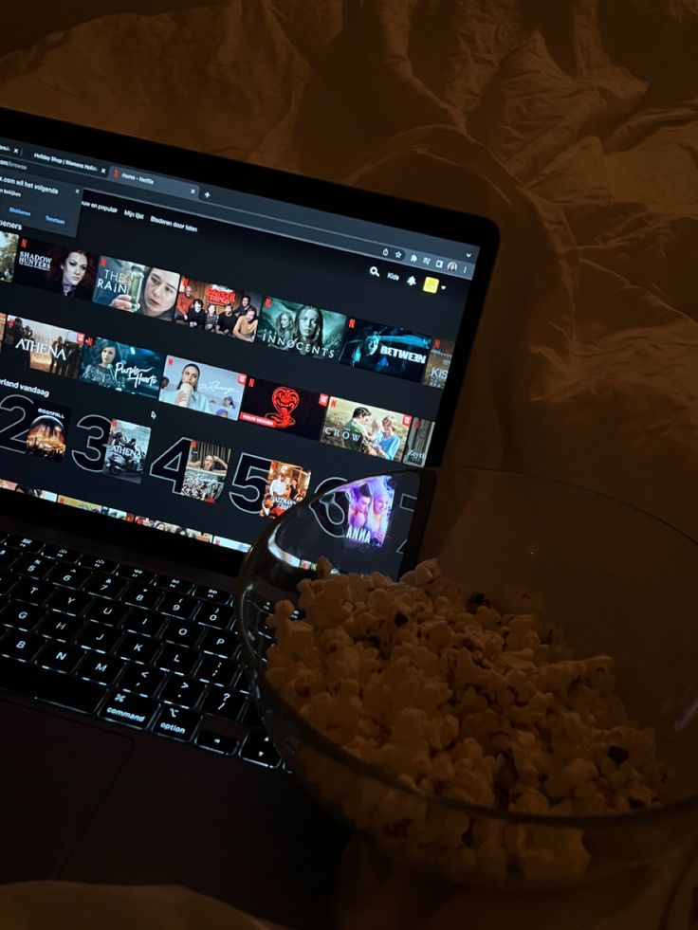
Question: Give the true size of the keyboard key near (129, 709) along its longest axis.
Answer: 0.021 m

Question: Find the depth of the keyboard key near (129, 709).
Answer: 0.556 m

